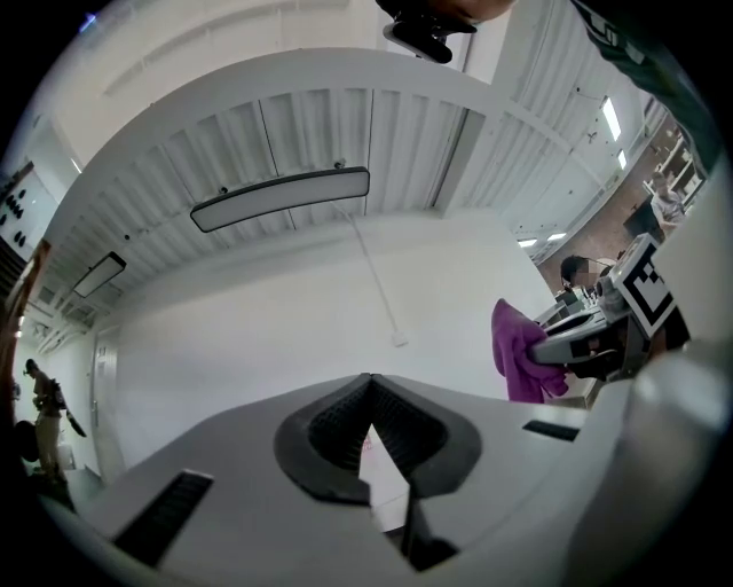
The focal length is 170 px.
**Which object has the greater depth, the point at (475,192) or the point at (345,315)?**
The point at (475,192).

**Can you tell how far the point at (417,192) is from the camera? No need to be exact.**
1.6 m.

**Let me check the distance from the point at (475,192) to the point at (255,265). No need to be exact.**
2.5 m.

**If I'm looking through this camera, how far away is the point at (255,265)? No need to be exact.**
1.4 m.

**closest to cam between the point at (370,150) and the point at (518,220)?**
The point at (370,150).

